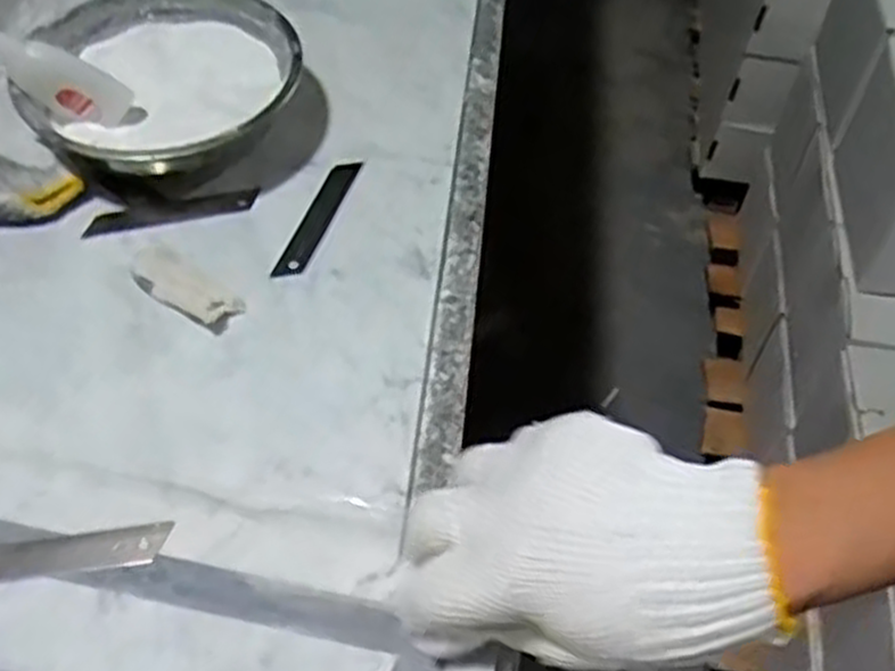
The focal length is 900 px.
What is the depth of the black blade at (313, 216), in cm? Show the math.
Edges: (350, 163), (284, 276)
True size ≈ 7.8 cm
Size in the image = √((350 − 284)² + (276 − 163)²) = 131 px
Distance = focal length × true size ÷ size in the image = 900 × 7.8 ÷ 131 = 53.6 cm
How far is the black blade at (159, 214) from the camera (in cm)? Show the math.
Edges: (89, 224), (258, 195)
True size ≈ 10.2 cm
Size in the image = √((258 − 89)² + (224 − 195)²) = 171 px
Distance = focal length × true size ÷ size in the image = 900 × 10.2 ÷ 171 = 53.7 cm
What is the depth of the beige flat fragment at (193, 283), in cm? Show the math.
Edges: (138, 252), (229, 318)
True size ≈ 6.1 cm
Size in the image = √((229 − 138)² + (318 − 252)²) = 112 px
Distance = focal length × true size ÷ size in the image = 900 × 6.1 ÷ 112 = 49.0 cm
